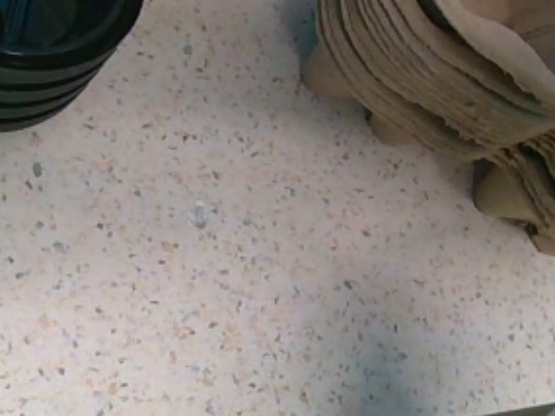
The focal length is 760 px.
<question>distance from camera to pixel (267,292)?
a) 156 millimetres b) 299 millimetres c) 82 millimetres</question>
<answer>b)</answer>
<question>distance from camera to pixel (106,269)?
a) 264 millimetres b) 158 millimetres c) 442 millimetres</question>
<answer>a)</answer>
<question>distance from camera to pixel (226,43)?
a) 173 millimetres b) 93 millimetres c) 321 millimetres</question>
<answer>c)</answer>
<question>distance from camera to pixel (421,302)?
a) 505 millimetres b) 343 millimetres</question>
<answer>b)</answer>
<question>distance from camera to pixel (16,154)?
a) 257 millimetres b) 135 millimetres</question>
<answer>a)</answer>
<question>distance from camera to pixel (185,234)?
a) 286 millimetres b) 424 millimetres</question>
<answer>a)</answer>
